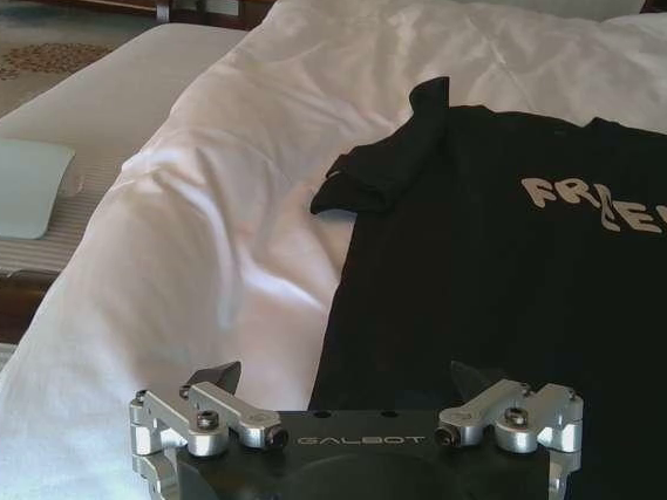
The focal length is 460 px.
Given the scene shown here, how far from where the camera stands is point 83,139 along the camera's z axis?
81.3 centimetres

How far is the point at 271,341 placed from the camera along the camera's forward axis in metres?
0.314

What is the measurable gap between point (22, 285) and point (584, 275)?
1.420 feet

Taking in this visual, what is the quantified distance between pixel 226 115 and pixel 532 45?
2.920 ft

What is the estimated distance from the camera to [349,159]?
453 millimetres

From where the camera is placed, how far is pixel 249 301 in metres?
0.340

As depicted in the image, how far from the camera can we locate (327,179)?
0.432m

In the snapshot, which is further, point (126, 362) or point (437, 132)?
point (437, 132)

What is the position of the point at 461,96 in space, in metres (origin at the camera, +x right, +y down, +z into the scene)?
(0.188, -0.226, 0.690)

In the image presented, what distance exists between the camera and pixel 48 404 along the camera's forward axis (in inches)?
7.97

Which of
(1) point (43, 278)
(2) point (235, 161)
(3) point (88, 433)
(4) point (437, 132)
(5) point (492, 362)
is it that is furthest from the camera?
(4) point (437, 132)

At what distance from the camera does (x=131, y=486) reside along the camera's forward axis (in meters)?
0.191

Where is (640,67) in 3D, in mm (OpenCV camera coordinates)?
(659, -392, 1014)

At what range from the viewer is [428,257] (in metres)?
0.368

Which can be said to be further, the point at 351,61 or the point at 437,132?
the point at 351,61

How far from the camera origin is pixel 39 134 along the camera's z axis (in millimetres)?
812

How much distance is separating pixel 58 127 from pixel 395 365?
32.76 inches

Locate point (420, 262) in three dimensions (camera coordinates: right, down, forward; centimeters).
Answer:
(6.7, 1.0, 36.2)

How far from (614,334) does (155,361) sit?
0.311 metres

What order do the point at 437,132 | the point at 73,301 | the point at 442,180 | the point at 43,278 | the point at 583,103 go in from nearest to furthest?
the point at 73,301, the point at 43,278, the point at 442,180, the point at 437,132, the point at 583,103

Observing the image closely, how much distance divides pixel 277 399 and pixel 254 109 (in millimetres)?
313

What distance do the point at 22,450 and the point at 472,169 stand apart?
42.6 centimetres

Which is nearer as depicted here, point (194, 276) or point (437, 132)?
point (194, 276)
